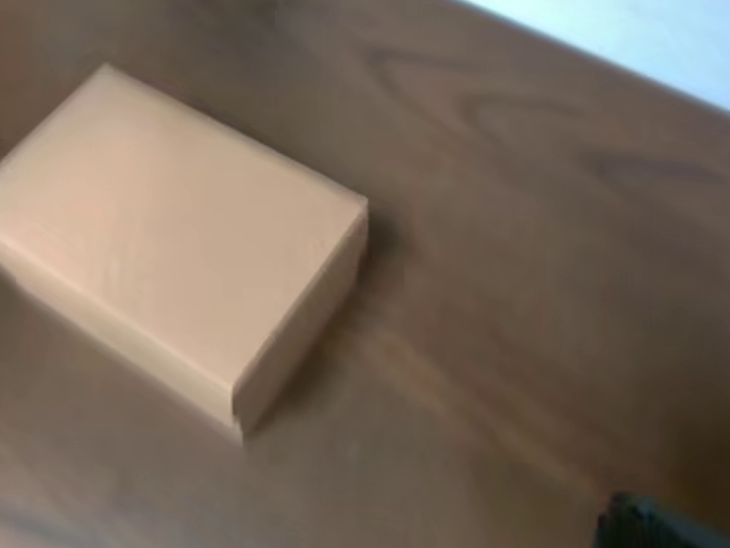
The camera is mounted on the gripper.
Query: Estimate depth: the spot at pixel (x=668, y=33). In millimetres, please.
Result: 556 mm
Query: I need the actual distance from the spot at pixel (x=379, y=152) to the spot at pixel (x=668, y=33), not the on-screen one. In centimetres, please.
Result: 24.3 cm
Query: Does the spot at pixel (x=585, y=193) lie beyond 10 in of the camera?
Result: yes
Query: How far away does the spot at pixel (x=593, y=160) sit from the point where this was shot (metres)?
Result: 0.539 m
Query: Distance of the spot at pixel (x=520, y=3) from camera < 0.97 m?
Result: yes
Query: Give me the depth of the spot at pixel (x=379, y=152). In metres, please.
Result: 0.524 m
